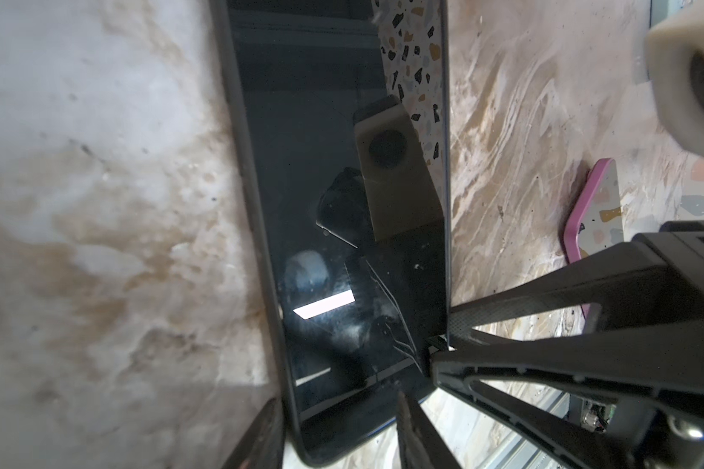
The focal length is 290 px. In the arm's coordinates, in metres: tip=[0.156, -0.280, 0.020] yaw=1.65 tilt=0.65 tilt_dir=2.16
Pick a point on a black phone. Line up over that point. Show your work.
Black phone: pixel (336, 66)
Going straight down, the gripper lands at: (326, 403)
Gap right in the picture ≈ 0.007 m
Gap up in the picture ≈ 0.105 m
Picture right, in the arm's axes = (cos(yaw), sin(yaw)) = (cos(1.65), sin(1.65)) = (-0.079, 0.997)
Picture up, in the arm's axes = (-sin(yaw), cos(yaw)) = (-0.997, -0.079)
Move = gap right × picture right + gap up × picture up = 0.007 × (-0.079, 0.997) + 0.105 × (-0.997, -0.079) = (-0.105, -0.001) m
Goal = tip + move = (0.156, -0.280) + (-0.105, -0.001) = (0.051, -0.281) m
Length of the move = √((-0.105)² + (-0.001)²) = 0.105 m
Lined up to begin with (within 0.02 m)? 0.105 ≥ 0.02, so no
